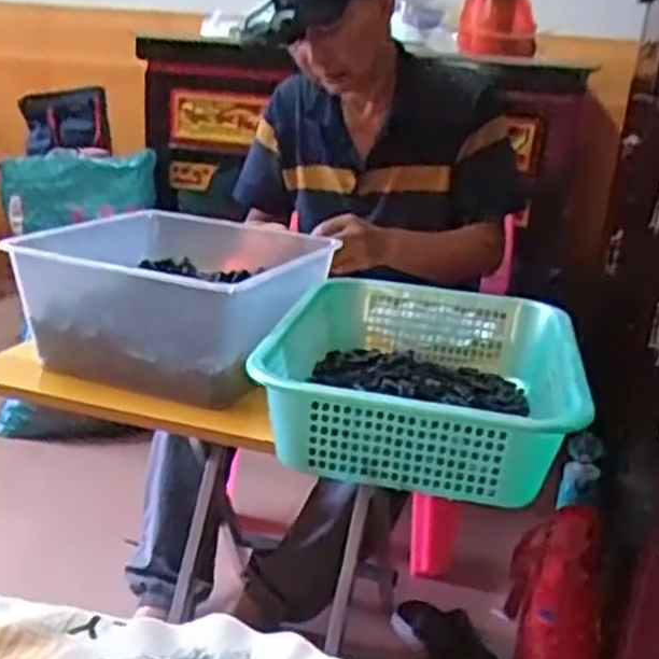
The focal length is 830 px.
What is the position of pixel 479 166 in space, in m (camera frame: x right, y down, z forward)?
(0.266, -0.288, 1.501)

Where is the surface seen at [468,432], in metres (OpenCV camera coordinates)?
(0.117, 0.086, 0.695)

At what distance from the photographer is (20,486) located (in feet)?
8.136

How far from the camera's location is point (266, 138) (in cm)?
148.7

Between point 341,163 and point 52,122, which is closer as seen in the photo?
point 341,163

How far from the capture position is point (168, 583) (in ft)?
3.898

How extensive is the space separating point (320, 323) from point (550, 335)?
279 millimetres

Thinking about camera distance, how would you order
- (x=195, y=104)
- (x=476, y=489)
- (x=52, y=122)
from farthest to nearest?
(x=52, y=122) → (x=195, y=104) → (x=476, y=489)

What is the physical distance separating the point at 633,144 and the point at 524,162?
274mm

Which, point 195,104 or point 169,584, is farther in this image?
point 195,104

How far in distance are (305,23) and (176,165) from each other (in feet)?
2.327

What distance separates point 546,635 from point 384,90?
2.797ft

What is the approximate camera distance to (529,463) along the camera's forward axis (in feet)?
2.289

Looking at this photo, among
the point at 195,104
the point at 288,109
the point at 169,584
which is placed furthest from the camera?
the point at 195,104

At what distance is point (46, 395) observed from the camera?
2.914 feet

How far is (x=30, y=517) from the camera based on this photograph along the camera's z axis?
2.503m

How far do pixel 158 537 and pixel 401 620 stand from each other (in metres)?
0.414

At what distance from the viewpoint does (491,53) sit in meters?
2.102

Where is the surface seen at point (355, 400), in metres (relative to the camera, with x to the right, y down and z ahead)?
(0.022, 0.059, 0.691)

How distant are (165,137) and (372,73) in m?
0.842

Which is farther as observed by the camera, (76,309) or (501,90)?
(501,90)

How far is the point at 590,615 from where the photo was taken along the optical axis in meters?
1.165

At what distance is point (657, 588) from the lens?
110.0 centimetres
